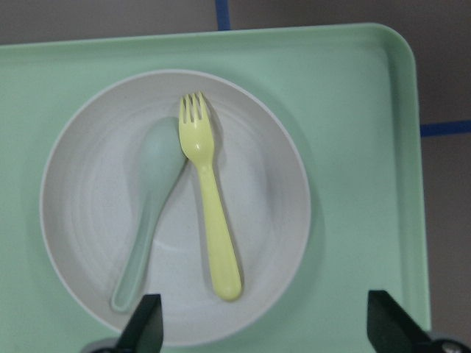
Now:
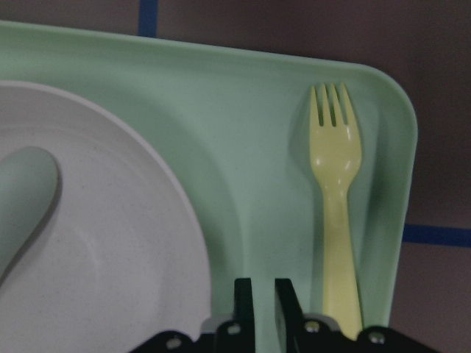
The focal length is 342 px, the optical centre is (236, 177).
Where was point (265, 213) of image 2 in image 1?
[325, 133]
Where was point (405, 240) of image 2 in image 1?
[421, 134]
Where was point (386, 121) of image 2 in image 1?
[393, 58]
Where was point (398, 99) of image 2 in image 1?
[398, 42]
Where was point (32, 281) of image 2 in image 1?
[178, 207]
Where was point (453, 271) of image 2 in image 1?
[458, 148]
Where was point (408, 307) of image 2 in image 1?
[433, 179]
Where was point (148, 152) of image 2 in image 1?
[251, 99]
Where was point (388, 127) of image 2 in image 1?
[395, 62]
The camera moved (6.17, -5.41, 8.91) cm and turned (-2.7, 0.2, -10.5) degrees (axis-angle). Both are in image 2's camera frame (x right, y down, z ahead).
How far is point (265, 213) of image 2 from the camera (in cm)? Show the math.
In image 1: (325, 133)
Lens distortion: small
Corrected for the turn = (325, 133) rotated by (2.7, -0.2, 10.5) degrees = (332, 134)
Shift in y = 134 - 213 = -79 px
Pixels from centre = 134 - 177 = -43 px
Depth = (focal length · move down - pixels from centre · move ahead) / shift = (342 · (-5.41) - (-43) · 8.91) / (-79) = (-1850.22 - (-383.13)) / (-79) = -1467.09 / (-79) = 18.6 cm
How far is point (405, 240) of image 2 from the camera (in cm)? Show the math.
In image 1: (421, 134)
Lens distortion: small
Corrected for the turn = (421, 134) rotated by (2.7, -0.2, 10.5) degrees = (427, 152)
Shift in y = 152 - 240 = -88 px
Pixels from centre = 152 - 177 = -25 px
Depth = (focal length · move down - pixels from centre · move ahead) / shift = (342 · (-5.41) - (-25) · 8.91) / (-88) = (-1850.22 - (-222.75)) / (-88) = -1627.47 / (-88) = 18.5 cm
